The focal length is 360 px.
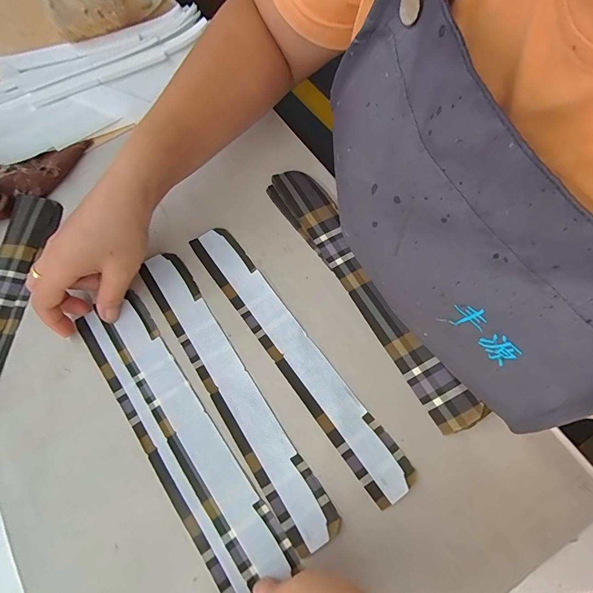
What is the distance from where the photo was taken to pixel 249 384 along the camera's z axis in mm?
290

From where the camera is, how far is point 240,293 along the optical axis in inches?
12.49

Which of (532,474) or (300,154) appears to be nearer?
(532,474)

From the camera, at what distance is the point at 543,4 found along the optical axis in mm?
143

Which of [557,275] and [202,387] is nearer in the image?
[557,275]

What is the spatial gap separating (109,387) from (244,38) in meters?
0.303

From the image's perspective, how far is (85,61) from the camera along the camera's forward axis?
1.299 feet

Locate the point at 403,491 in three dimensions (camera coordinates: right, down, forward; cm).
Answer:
(7.5, 13.7, 25.6)

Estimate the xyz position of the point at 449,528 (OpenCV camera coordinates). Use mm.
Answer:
(106, 161, 252)

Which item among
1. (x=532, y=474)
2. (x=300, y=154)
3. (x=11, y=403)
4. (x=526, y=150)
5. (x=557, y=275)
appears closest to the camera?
(x=526, y=150)

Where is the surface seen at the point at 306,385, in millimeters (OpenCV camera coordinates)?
(8, 70, 285)

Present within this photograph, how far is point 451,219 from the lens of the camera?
0.179 meters

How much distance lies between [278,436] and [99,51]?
0.452 metres

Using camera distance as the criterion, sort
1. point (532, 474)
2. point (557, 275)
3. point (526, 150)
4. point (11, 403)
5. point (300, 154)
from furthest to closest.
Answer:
point (300, 154), point (11, 403), point (532, 474), point (557, 275), point (526, 150)

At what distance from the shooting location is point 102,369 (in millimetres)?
299

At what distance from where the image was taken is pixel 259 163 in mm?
357

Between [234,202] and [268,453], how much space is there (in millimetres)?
222

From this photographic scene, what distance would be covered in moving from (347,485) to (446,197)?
206 mm

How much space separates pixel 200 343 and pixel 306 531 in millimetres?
160

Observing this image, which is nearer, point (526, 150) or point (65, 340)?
point (526, 150)

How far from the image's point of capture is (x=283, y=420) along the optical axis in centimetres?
27.9

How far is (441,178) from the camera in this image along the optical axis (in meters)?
0.173

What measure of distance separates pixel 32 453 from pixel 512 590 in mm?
351
